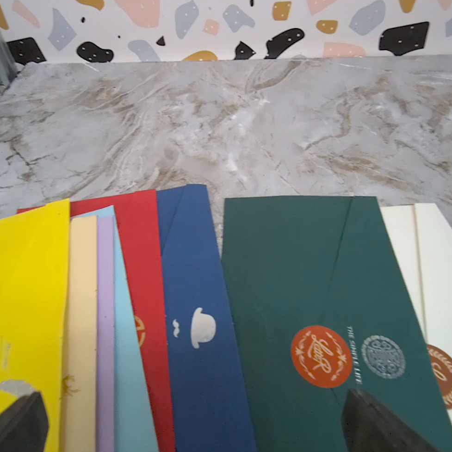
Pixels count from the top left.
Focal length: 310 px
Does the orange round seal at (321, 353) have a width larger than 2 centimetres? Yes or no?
yes
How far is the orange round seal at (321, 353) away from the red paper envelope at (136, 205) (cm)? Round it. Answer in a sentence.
Taking depth into account, the orange round seal at (321, 353) and the red paper envelope at (136, 205) are 15 centimetres apart.
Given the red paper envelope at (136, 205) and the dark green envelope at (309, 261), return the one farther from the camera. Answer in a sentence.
Looking at the red paper envelope at (136, 205) and the dark green envelope at (309, 261), the one further back is the red paper envelope.
